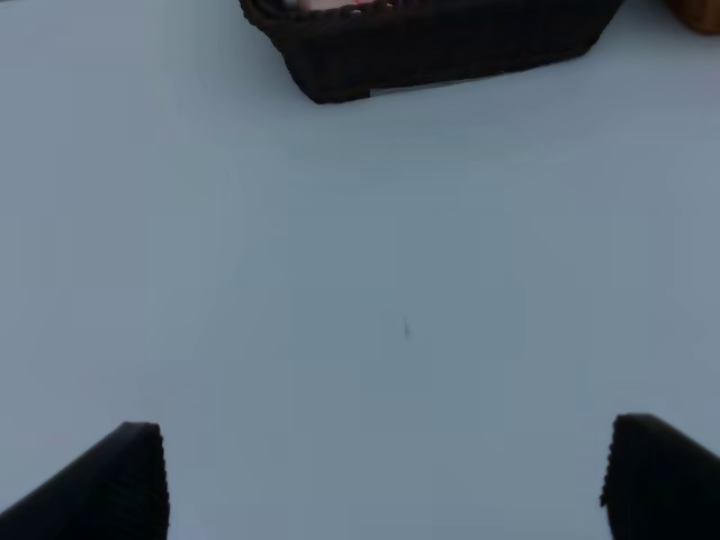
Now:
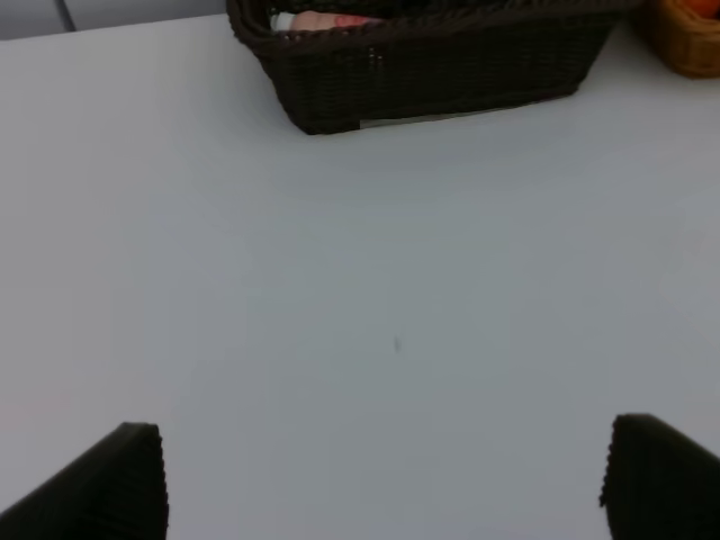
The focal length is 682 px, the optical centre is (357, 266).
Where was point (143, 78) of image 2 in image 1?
[151, 43]
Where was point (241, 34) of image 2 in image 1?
[251, 15]
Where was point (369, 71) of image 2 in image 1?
[380, 45]
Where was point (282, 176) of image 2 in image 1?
[295, 150]
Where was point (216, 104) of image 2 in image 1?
[226, 71]
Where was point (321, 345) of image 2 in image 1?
[338, 326]
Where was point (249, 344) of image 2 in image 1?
[270, 325]
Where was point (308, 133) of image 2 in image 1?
[318, 102]
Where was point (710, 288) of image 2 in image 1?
[709, 264]
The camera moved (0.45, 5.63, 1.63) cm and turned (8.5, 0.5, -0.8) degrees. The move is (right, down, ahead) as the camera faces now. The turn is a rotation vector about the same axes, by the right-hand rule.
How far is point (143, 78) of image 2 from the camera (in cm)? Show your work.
In image 1: (151, 43)
Lens distortion: small
Corrected for the turn = (151, 43) rotated by (-8.5, -0.5, 0.8) degrees = (154, 147)
Shift in y = 147 - 78 = 69 px
Pixels from centre = 147 - 266 = -119 px
Depth = (focal length × move down - pixels from centre × move ahead) / shift = (682 × 5.63 - (-119) × 1.63) / 69 = (3839.66 - (-193.97)) / 69 = 4033.63 / 69 = 58.5 cm
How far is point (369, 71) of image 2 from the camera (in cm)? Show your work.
In image 1: (380, 45)
Lens distortion: small
Corrected for the turn = (380, 45) rotated by (-8.5, -0.5, 0.8) degrees = (376, 153)
Shift in y = 153 - 71 = 82 px
Pixels from centre = 153 - 266 = -113 px
Depth = (focal length × move down - pixels from centre × move ahead) / shift = (682 × 5.63 - (-113) × 1.63) / 82 = (3839.66 - (-184.19)) / 82 = 4023.85 / 82 = 49.1 cm
